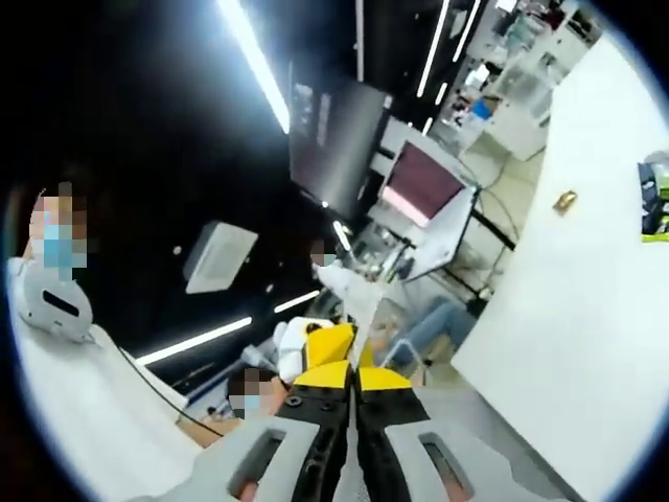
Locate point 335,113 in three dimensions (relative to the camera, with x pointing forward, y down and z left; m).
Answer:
(0.528, -0.421, 0.039)

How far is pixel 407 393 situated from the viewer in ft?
0.254

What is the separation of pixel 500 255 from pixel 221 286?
3.194 meters

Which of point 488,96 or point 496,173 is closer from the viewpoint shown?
point 488,96

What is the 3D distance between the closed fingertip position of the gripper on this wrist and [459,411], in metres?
0.236

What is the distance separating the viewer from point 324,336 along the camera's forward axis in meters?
0.131

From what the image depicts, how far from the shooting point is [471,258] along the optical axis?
6.156 feet

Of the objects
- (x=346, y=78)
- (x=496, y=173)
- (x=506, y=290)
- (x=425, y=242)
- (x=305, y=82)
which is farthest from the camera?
(x=496, y=173)

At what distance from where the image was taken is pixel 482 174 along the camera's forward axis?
2764 mm

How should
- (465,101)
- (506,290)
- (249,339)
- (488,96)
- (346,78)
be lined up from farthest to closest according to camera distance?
(249,339) > (465,101) > (488,96) > (346,78) > (506,290)

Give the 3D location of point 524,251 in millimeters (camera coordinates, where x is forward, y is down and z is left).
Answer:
(361, -21, -371)

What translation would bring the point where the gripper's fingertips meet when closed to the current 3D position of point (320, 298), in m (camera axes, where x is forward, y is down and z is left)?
(5.217, 0.855, 0.701)

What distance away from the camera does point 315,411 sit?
0.062 metres

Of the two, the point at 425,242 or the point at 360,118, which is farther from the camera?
the point at 425,242

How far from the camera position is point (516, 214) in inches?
69.38

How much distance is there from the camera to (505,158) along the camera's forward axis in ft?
8.485

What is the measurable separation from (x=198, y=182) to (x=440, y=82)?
5.302 m

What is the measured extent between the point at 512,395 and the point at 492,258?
192.3 centimetres

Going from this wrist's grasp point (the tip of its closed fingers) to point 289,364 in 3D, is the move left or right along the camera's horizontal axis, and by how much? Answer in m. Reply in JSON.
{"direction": "left", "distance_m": 0.060}

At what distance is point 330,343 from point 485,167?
3662mm

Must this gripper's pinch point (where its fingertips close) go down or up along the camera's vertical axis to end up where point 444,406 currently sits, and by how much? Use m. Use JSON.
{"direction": "down", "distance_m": 0.145}

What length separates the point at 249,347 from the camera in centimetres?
439.6

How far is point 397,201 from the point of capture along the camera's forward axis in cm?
80.4

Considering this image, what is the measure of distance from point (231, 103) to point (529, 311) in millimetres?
2405

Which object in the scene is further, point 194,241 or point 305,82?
point 194,241

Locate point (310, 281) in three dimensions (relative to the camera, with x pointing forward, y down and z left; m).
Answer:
(5.299, 0.496, 0.909)

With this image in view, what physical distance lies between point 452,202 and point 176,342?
13.249ft
